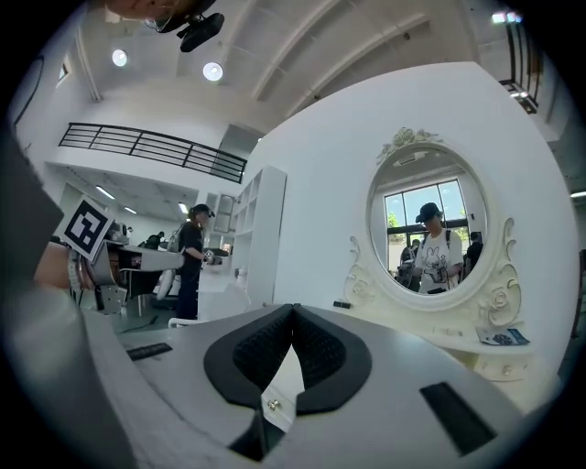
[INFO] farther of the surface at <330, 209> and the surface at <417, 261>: the surface at <330, 209>
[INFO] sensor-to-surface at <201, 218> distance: 151.8 cm
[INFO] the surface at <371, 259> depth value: 49.8 cm
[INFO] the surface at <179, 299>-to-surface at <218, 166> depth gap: 202.8 cm
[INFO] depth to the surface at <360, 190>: 64.9 cm
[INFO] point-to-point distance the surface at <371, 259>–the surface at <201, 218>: 178.1 cm
